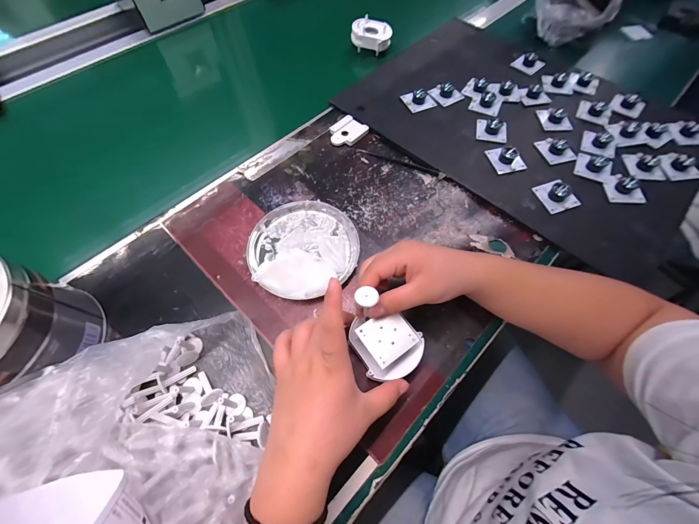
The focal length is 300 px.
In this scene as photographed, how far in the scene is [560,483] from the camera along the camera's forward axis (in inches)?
9.05

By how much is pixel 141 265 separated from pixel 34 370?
135mm

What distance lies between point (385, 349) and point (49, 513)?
246mm

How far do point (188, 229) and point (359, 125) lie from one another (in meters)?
0.283

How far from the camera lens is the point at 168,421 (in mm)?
264

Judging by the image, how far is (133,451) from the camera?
9.13 inches

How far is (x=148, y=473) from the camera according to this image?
22.7cm

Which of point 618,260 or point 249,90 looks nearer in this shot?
point 618,260

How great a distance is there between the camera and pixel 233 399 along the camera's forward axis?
11.14 inches

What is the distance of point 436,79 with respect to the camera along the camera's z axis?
0.504 m

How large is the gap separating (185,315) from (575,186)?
0.503m

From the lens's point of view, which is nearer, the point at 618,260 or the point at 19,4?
the point at 618,260

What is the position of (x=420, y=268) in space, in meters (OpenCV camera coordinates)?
(0.062, 0.005, 0.260)

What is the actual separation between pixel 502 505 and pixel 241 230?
1.245 feet

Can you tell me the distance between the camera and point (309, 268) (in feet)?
1.083

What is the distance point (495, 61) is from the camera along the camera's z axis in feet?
1.756

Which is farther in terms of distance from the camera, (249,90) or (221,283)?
(249,90)

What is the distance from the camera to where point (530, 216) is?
14.55 inches

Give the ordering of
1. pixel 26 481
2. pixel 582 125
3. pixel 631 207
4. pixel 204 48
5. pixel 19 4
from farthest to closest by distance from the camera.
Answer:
1. pixel 19 4
2. pixel 204 48
3. pixel 582 125
4. pixel 631 207
5. pixel 26 481

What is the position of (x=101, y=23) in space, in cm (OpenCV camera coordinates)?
(-51.6, -49.5, 61.8)

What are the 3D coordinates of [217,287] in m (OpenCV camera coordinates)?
(-0.150, 0.029, 0.338)

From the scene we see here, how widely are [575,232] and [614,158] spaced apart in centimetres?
15.1

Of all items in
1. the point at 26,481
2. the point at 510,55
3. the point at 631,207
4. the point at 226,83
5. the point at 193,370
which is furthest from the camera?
the point at 226,83
